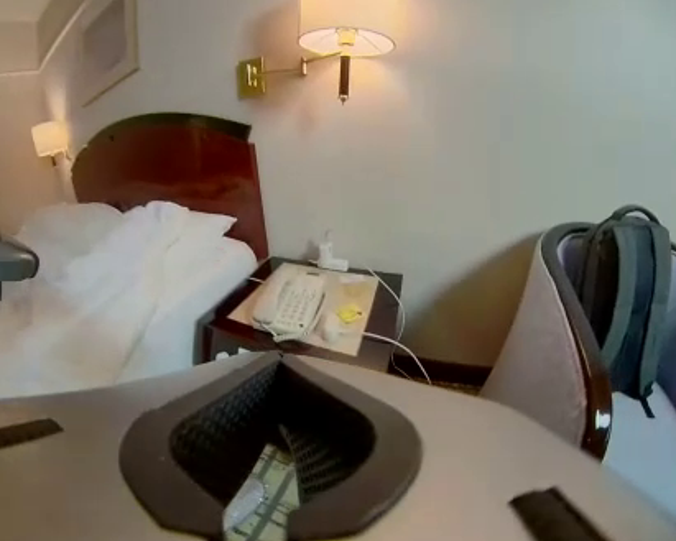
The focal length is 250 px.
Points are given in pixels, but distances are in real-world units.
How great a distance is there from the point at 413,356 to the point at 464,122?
33.75 inches

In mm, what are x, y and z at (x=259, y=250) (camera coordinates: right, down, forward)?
(-325, -77, 996)

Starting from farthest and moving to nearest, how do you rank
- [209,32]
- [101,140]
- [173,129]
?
[101,140]
[173,129]
[209,32]

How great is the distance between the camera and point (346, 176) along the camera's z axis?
0.776 meters

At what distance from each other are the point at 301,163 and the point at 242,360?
801 mm

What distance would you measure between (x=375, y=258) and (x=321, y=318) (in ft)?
1.098

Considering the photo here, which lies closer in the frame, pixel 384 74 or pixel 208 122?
pixel 384 74

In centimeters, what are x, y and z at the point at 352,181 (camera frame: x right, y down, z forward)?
(5.5, -28.2, 77.8)

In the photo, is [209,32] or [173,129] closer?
[209,32]

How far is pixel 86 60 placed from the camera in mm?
723

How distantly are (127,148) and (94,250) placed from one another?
0.881m

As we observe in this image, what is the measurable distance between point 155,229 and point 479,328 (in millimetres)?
1189

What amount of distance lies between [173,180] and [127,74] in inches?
27.25

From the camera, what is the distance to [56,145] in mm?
1081

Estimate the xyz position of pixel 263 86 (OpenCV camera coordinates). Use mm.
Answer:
(-225, -622, 672)

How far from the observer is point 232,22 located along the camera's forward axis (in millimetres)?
566

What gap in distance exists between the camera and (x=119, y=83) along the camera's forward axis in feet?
2.531

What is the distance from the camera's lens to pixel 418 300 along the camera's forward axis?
3.030 ft

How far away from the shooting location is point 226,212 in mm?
953

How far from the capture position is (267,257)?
1.013m

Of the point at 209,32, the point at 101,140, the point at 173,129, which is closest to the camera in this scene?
the point at 209,32

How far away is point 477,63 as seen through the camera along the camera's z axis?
0.523 metres
